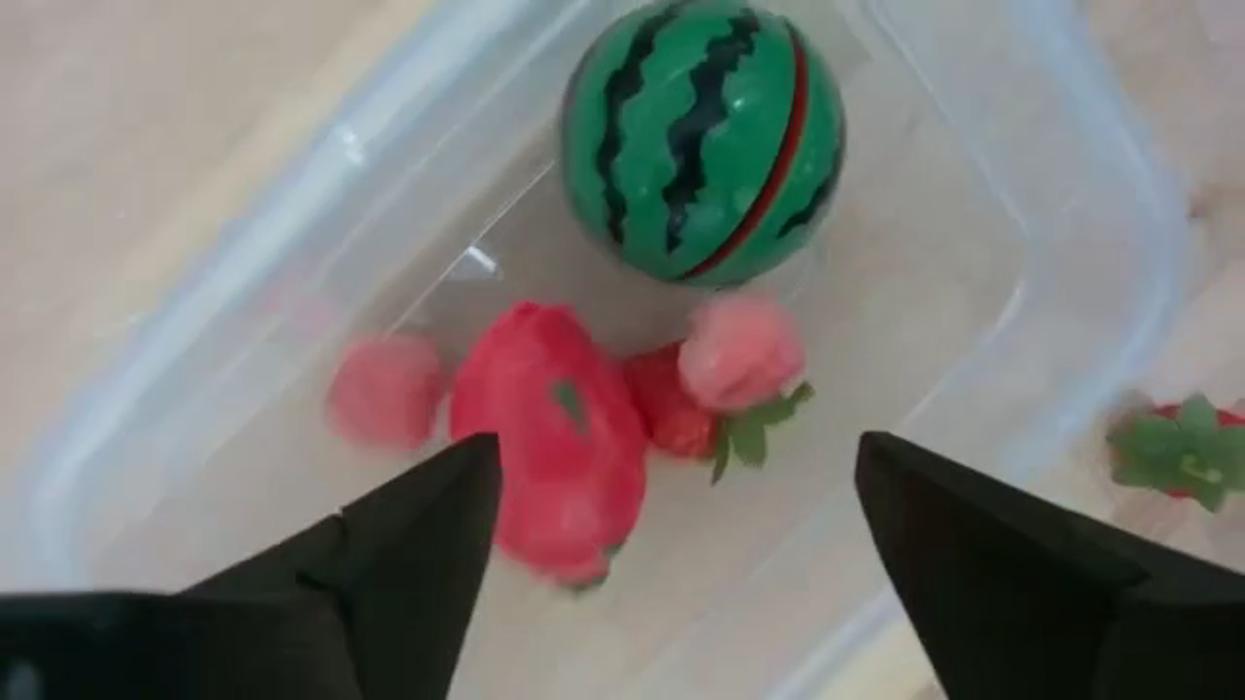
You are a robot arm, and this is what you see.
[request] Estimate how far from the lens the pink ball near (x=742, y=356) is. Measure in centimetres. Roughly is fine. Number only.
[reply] 14
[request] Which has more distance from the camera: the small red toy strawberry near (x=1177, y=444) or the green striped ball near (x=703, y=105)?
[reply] small red toy strawberry
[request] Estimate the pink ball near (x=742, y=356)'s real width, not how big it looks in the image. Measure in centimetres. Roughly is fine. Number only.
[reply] 3
